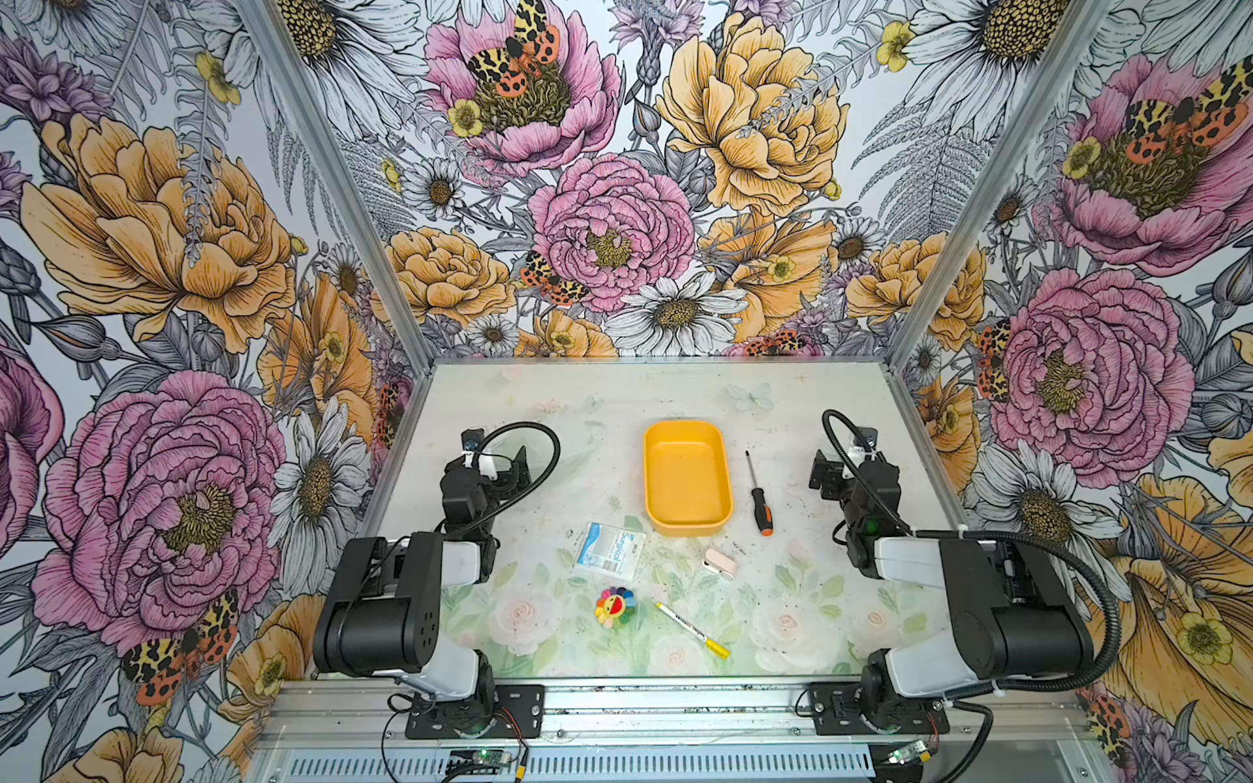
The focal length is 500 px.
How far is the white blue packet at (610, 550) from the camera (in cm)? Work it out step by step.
Real size ≈ 8.7 cm
Endpoints: (603, 573), (617, 527)
Apparent size = √((617 - 603)² + (573 - 527)²) = 48 px
Depth = focal length · real size / apparent size = 500 · 8.7 / 48 = 90.6 cm
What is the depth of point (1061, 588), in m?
0.474
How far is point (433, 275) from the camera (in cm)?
108.8
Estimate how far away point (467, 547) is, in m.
0.668
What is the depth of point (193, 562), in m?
0.628
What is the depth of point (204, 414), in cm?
64.2
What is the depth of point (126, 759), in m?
0.549
